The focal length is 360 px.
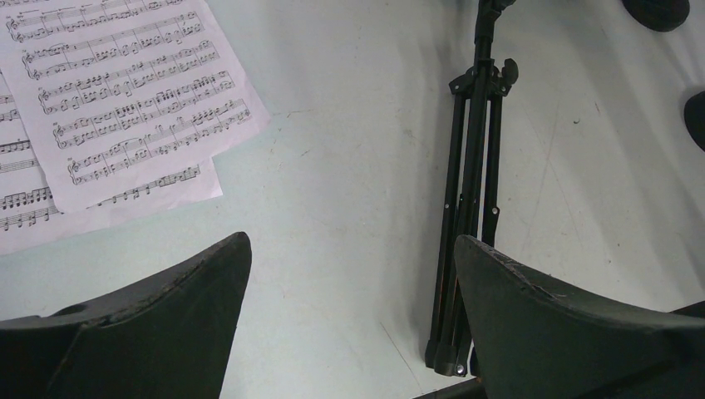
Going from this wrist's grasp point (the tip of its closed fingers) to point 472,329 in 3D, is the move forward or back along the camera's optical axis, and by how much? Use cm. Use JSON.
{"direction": "back", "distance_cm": 2.1}

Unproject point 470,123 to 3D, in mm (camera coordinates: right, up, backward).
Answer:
(126, 84, -387)

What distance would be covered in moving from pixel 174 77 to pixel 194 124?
60mm

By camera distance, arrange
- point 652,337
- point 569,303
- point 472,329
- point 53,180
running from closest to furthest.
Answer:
point 652,337 < point 569,303 < point 472,329 < point 53,180

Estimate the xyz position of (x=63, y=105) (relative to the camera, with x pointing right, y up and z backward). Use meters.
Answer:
(-0.285, 0.094, -0.346)

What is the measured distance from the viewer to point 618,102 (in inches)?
19.39

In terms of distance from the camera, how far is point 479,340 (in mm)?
122

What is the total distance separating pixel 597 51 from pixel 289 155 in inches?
18.70

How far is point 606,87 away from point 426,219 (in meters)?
0.35

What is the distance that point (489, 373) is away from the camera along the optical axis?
0.371 ft

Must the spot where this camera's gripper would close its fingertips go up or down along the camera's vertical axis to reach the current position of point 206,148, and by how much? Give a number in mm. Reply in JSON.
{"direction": "up", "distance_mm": 71}

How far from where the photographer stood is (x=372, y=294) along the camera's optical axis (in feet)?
1.16

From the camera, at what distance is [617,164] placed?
46.0cm

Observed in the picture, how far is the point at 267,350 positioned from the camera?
0.32 metres

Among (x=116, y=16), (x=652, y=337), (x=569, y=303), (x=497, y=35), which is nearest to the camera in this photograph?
(x=652, y=337)

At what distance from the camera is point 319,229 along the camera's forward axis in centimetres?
36.1

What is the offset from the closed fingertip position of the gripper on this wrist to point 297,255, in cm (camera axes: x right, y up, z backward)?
(-5.4, -3.6, -19.9)

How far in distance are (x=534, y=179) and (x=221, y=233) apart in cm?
36.0

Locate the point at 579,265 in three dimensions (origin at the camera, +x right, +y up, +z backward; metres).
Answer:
(0.257, -0.074, -0.406)

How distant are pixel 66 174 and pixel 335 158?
25.4 cm

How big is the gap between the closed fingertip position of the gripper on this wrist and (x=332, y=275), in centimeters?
20.9

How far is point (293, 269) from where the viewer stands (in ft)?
1.13

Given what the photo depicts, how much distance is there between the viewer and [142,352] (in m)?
0.07

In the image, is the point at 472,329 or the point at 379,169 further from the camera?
the point at 379,169

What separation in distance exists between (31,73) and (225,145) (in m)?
0.20

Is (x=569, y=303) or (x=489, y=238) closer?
(x=569, y=303)

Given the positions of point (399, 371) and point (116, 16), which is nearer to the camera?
point (399, 371)
